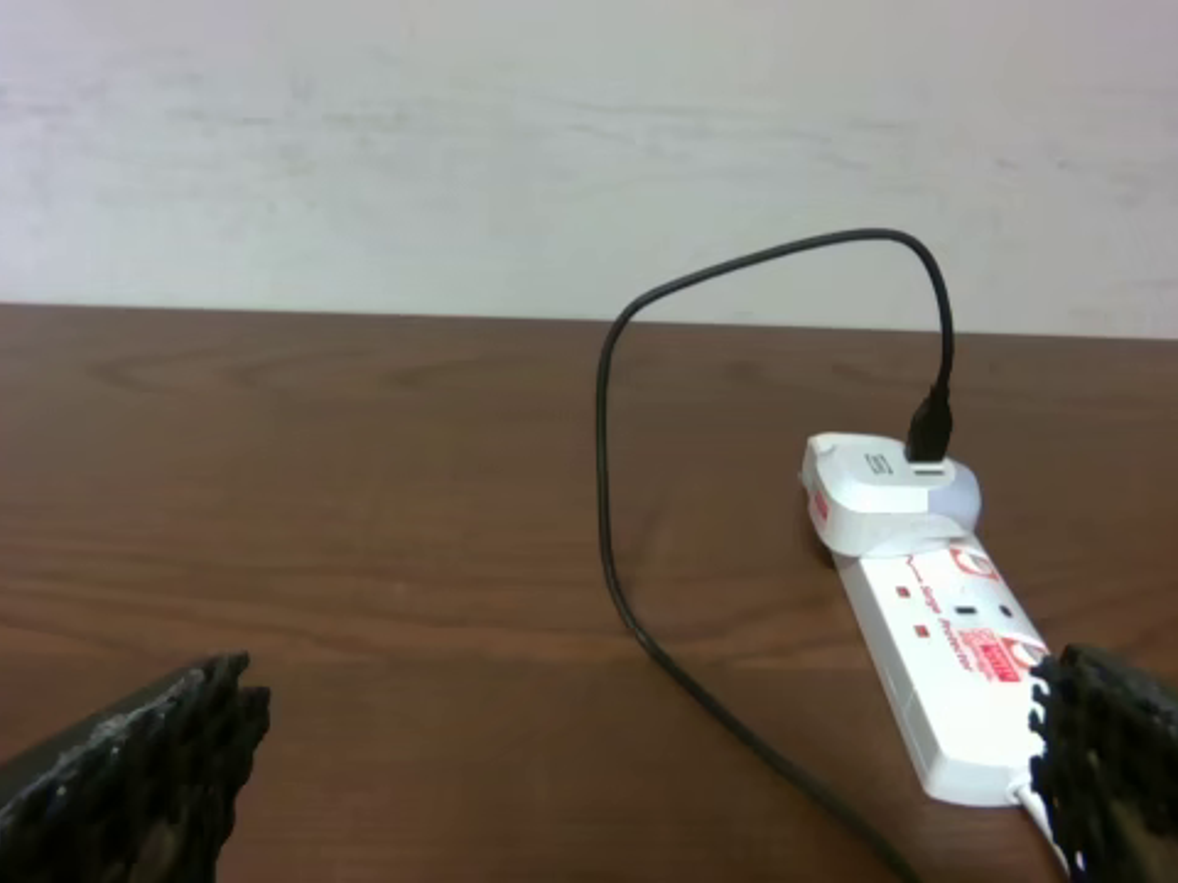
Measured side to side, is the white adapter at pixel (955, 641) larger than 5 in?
no
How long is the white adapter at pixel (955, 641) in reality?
6.3 in
